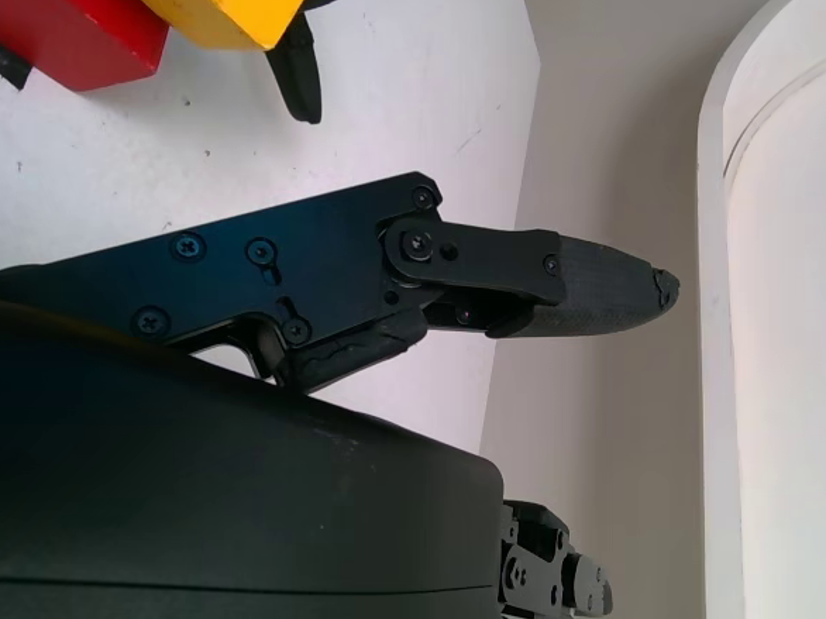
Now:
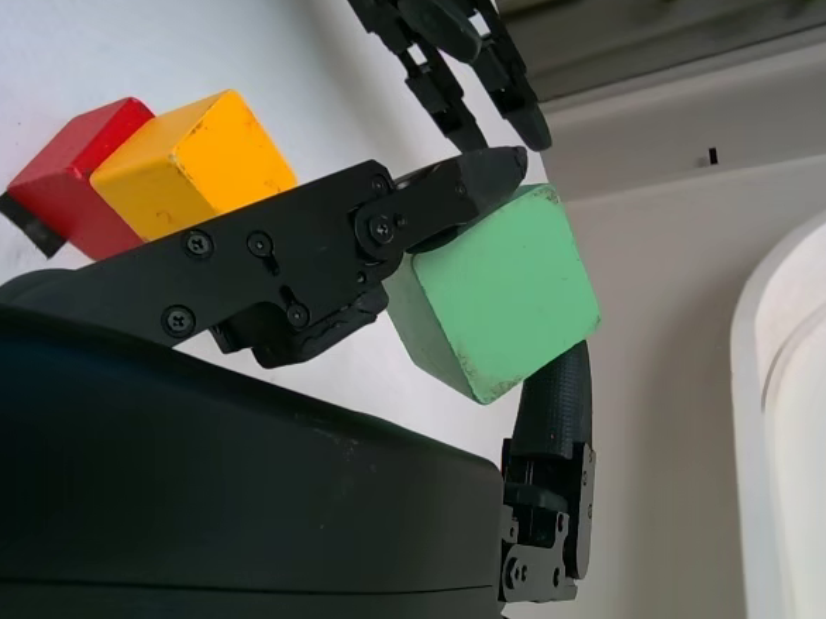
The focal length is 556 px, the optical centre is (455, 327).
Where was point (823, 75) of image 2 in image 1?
out of view
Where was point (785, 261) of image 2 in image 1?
[760, 38]
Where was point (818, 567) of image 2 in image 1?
[757, 335]
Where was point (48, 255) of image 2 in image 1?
[18, 89]
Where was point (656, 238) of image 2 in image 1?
[623, 16]
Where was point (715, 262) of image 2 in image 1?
[685, 42]
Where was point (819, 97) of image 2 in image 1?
out of view
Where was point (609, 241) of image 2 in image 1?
[573, 21]
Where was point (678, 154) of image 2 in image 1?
out of view
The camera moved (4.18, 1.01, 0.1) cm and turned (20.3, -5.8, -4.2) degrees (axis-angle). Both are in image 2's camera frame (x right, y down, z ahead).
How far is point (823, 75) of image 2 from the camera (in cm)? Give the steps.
Match in image 1: out of view, so can't triangulate
Depth ≈ 147.8 cm
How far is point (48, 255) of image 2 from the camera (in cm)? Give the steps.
Match in image 1: (18, 89)
Lens distortion: small
With the camera's turn undone = (18, 89) rotated by (-20.3, 5.8, 4.2) degrees = (143, 283)
Disparity in x = 143 - 48 = 95 px
Pixels from centre = 143 - 455 = -312 px
Depth = (focal length · move right - pixels from centre · move ahead) / disparity = (556 · 4.18 - (-312) · 0.1) / 95 = (2324.08 - (-31.2)) / 95 = 2355.28 / 95 = 24.8 cm
